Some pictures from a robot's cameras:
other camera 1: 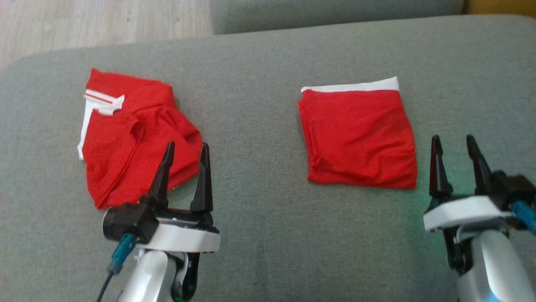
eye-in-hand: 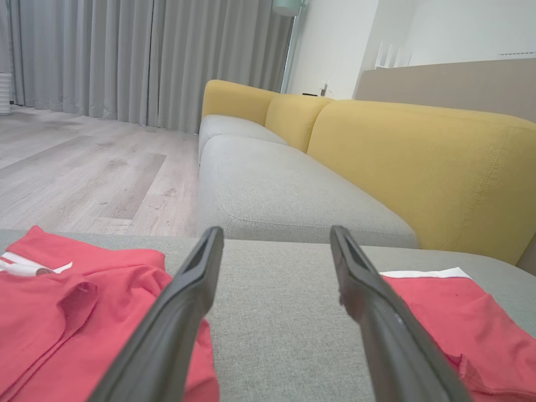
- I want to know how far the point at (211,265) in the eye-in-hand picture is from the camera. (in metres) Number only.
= 0.083
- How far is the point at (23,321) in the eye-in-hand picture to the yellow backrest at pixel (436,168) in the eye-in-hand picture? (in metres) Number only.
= 0.880
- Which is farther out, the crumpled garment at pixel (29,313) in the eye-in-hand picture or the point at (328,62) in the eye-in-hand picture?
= point at (328,62) in the eye-in-hand picture
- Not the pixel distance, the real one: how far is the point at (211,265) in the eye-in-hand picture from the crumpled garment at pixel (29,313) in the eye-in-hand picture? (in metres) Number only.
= 0.182
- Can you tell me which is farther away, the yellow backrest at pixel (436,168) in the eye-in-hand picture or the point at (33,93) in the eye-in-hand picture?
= point at (33,93) in the eye-in-hand picture
